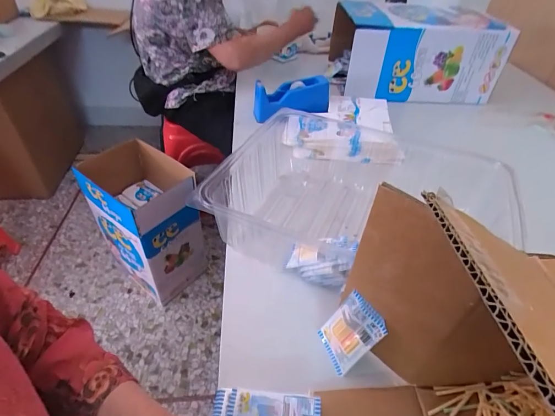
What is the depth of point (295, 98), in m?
0.870
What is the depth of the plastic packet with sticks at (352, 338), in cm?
43.3
